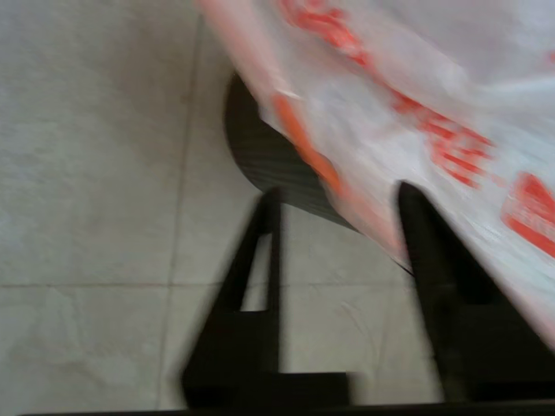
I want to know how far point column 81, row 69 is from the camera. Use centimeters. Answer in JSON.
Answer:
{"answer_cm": 36.5}
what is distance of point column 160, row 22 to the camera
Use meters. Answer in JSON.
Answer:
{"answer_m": 0.386}
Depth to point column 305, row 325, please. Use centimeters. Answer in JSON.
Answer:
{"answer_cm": 48.4}
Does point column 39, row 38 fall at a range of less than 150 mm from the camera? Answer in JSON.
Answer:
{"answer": false}
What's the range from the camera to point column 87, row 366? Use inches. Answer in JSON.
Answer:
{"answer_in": 15.4}
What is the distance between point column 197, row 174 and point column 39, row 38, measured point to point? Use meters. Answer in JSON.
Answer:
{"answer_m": 0.179}
